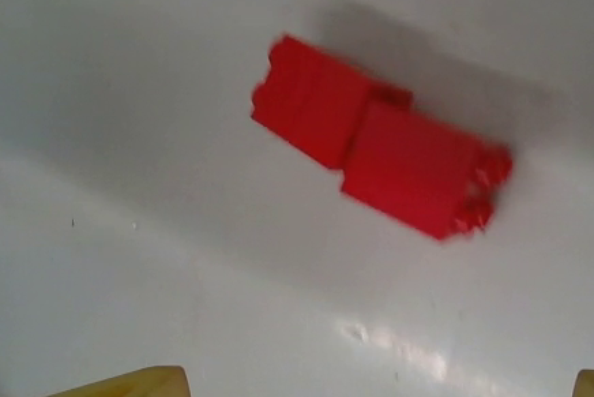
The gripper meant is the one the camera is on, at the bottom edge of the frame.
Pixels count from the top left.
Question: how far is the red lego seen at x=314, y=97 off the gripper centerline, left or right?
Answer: 0.8in left

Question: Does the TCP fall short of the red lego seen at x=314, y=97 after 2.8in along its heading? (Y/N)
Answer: Y

